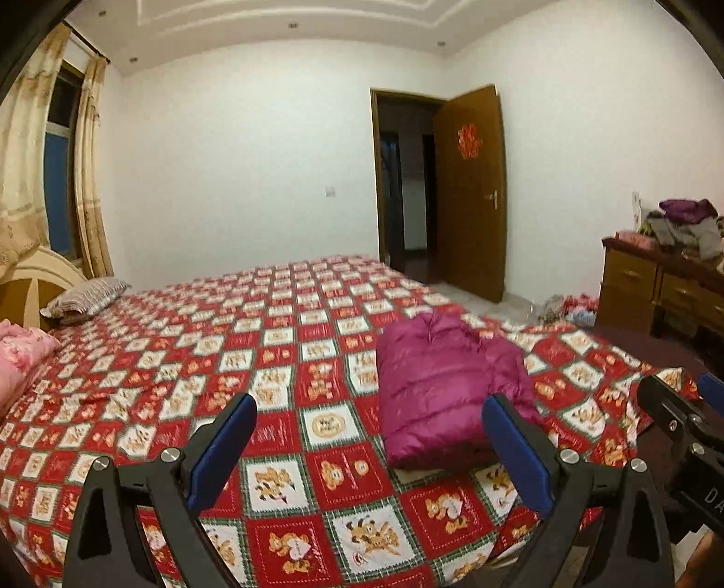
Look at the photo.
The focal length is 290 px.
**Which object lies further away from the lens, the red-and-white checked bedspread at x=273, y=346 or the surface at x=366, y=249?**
surface at x=366, y=249

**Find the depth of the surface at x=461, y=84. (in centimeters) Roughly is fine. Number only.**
218

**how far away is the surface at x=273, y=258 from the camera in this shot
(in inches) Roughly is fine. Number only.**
89

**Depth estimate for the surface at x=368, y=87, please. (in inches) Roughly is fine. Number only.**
84

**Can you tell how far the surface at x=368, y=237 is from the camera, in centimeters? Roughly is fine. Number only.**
252

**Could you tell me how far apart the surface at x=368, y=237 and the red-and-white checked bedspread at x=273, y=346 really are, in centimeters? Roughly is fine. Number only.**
199

